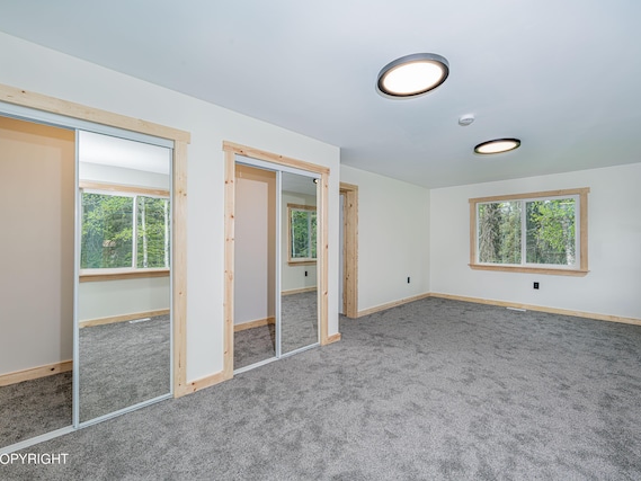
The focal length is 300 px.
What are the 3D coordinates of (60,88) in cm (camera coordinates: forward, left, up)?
(186, 170, 99)

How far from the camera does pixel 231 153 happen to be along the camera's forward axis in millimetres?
2711

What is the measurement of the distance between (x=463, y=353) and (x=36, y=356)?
4.33 meters

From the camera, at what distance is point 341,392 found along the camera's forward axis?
8.31ft

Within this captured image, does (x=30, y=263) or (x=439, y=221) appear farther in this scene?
(x=439, y=221)

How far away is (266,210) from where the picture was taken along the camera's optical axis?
3.98 m

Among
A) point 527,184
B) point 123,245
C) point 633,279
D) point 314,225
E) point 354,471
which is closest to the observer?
point 354,471

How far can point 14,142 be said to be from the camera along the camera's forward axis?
251 cm

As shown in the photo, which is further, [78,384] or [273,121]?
[273,121]

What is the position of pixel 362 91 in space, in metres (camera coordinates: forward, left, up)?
(2.43, -0.33, 1.20)

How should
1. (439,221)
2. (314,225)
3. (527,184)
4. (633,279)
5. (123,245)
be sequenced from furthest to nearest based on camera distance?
(439,221) → (527,184) → (633,279) → (314,225) → (123,245)

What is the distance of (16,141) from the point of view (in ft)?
8.29

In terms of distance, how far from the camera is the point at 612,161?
4675 millimetres

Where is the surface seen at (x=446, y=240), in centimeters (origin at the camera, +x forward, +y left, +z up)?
(670, -273, 0)

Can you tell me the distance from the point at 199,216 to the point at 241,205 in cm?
149

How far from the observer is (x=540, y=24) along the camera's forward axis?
1.71m

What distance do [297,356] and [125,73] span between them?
9.84 feet

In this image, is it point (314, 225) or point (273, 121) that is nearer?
point (273, 121)

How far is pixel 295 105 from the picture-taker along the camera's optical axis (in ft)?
8.71

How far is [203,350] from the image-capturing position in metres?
2.53

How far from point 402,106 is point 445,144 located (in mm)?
1357

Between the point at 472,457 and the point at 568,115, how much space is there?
306 centimetres

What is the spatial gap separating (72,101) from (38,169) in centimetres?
126
